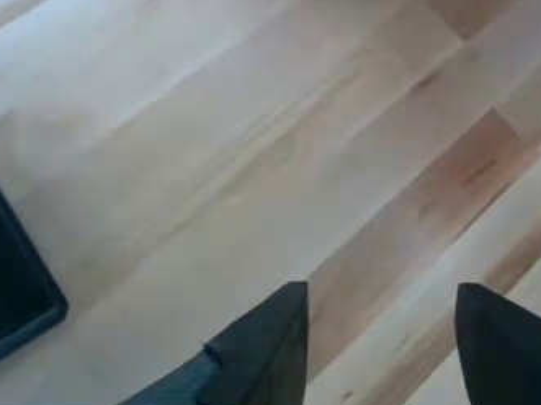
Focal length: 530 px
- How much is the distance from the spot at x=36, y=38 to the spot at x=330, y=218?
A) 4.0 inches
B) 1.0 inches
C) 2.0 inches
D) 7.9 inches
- D
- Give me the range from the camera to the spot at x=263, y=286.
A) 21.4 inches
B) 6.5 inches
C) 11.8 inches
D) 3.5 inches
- C
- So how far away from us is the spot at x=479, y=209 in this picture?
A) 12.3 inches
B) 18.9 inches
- A
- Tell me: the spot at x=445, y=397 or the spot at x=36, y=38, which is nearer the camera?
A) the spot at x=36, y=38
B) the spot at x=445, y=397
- B
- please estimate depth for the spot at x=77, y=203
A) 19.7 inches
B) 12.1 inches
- B
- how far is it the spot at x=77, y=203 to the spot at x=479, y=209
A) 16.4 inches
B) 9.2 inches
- B
